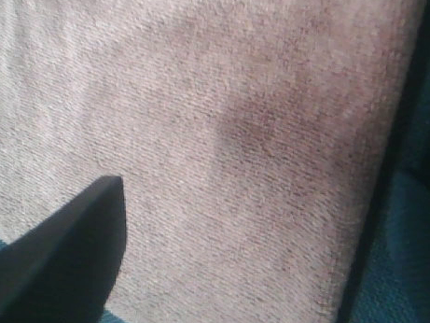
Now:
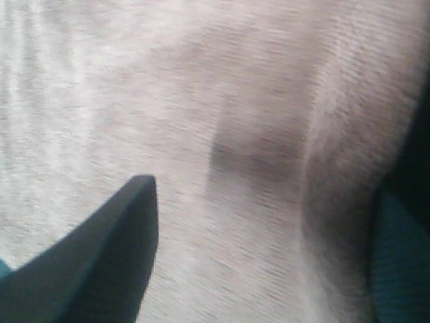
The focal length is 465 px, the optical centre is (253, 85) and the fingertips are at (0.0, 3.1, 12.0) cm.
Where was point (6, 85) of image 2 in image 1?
out of view
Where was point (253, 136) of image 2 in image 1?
[246, 103]
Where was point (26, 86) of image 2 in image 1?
[17, 62]
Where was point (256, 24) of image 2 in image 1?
out of view
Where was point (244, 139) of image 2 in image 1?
[236, 104]
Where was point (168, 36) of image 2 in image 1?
[161, 11]
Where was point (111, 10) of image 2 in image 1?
out of view
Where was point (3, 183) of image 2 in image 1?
out of view
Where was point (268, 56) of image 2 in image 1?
[257, 27]
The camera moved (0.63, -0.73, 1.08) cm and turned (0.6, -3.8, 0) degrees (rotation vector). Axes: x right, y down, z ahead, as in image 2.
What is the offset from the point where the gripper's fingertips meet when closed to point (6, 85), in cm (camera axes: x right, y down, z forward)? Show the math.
Match in image 1: out of view, so can't triangulate
Estimated depth: about 18.6 cm
Right of the camera = (x - centre x) * depth / focal length = (6 - 253) * 18.6 / 465 = -9.9 cm
Down from the camera = (y - centre y) * depth / focal length = (85 - 85) * 18.6 / 465 = 0.0 cm
From the fingertips = (right, down, depth) - fingertips = (-9.9, 0.0, 18.6) - (0.0, 3.1, 12.0) = (-9.9, -3.1, 6.6) cm
Between the fingers? no
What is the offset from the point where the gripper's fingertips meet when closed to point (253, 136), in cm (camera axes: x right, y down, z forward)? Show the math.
Match in image 1: (246, 103)
Lens distortion: small
Without the rotation = (246, 103) rotated by (-0.6, 3.8, 0) degrees = (277, 108)
Parallax in y = 108 - 136 = -28 px
Pixels from centre = 108 - 85 = 23 px
Depth = (focal length * move down - pixels from centre * move ahead) / parallax = (465 * (-0.73) - 23 * 1.08) / (-28) = (-339.45 - 24.84) / (-28) = -364.29 / (-28) = 13.0 cm
Right of the camera = (x - centre x) * depth / focal length = (253 - 253) * 13.0 / 465 = 0.0 cm
Down from the camera = (y - centre y) * depth / focal length = (136 - 85) * 13.0 / 465 = 1.4 cm
From the fingertips = (right, down, depth) - fingertips = (0.0, 1.4, 13.0) - (0.0, 3.1, 12.0) = (0.0, -1.7, 1.0) cm
Between the fingers? no
